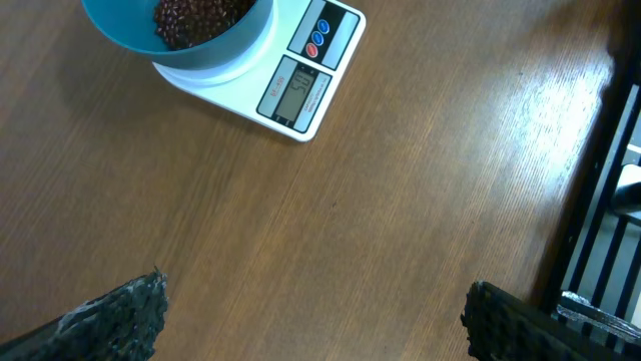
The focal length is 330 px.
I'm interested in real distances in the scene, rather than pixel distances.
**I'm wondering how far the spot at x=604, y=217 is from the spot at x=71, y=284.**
52.3 centimetres

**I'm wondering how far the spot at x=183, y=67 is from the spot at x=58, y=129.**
19.5 centimetres

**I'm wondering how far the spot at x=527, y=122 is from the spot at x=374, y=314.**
24.5 centimetres

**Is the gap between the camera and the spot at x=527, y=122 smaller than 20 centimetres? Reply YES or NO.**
NO

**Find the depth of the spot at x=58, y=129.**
36.4 centimetres

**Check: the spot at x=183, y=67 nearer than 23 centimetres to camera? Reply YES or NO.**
NO

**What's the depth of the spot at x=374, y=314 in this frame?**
30.8 centimetres

